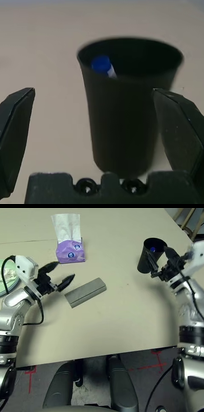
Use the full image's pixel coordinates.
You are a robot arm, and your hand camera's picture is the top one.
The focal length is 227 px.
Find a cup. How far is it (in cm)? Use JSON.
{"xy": [130, 106], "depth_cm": 17.0}
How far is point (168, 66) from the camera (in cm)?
19.7
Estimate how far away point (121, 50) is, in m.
0.226
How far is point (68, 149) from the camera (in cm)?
25.3
